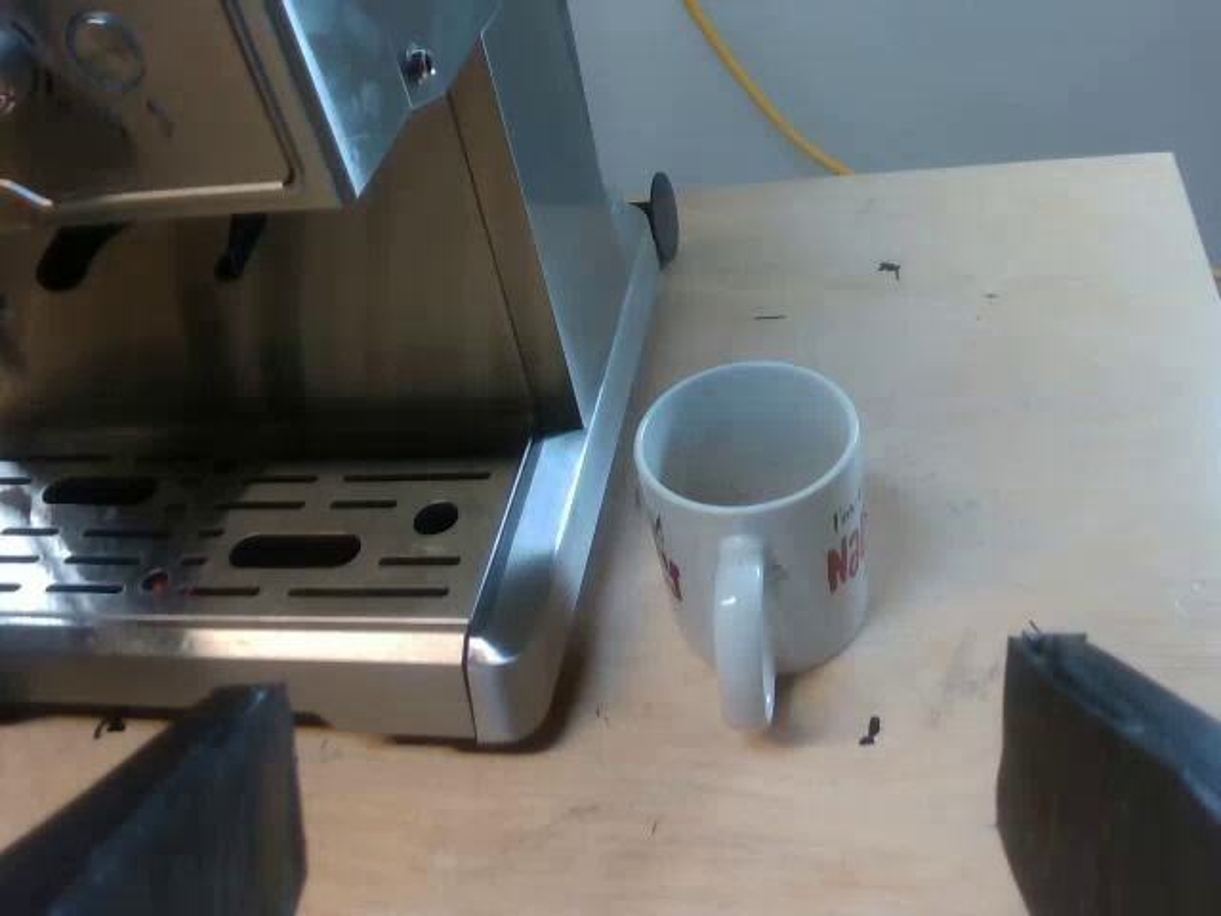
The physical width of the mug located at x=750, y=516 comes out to seventy-eight millimetres.
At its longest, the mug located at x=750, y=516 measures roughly one hundred twenty-one millimetres.
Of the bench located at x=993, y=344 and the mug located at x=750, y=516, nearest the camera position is the mug.
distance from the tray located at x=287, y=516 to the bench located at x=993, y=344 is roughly three hundred forty-eight millimetres
